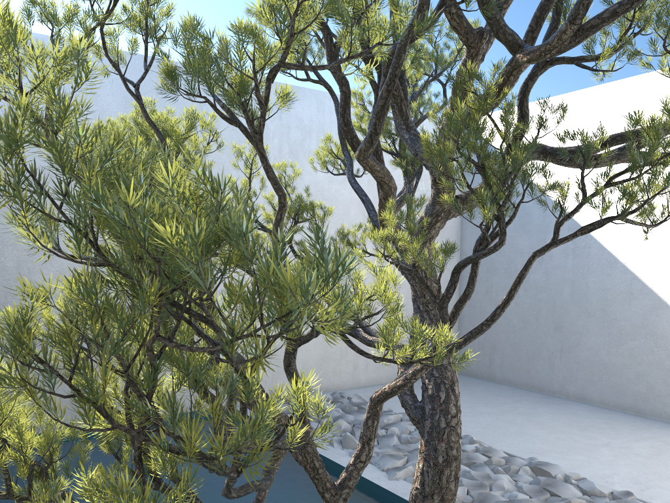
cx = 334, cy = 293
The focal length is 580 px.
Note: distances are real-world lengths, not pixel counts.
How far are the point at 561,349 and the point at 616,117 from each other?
2056mm

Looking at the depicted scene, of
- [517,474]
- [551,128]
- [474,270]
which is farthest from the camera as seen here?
[551,128]

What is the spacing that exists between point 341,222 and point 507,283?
1.80 m

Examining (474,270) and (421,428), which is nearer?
(474,270)

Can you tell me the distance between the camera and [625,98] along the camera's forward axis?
476cm

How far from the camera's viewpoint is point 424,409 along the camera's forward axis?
215cm

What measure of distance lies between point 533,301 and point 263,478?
191 inches

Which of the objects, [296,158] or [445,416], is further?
[296,158]

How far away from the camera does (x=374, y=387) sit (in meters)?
5.64

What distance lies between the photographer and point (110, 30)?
150 cm

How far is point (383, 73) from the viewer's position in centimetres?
141

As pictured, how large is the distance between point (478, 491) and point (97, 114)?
3.58 metres

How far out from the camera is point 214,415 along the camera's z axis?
65 cm

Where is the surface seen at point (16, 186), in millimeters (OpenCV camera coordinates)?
(-325, -109, 590)

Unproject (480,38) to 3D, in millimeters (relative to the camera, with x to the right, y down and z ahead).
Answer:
(427, -746, 1697)

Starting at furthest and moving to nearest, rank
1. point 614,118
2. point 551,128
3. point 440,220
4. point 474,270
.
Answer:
point 551,128
point 614,118
point 440,220
point 474,270

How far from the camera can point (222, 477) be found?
3433 millimetres

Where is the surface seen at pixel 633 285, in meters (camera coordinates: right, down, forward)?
(2.44, -0.07, 4.75)

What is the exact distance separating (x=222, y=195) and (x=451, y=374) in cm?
172

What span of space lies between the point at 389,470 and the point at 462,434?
0.97m

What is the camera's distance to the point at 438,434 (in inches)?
82.0

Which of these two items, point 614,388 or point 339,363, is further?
point 339,363

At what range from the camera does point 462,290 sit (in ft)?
20.7
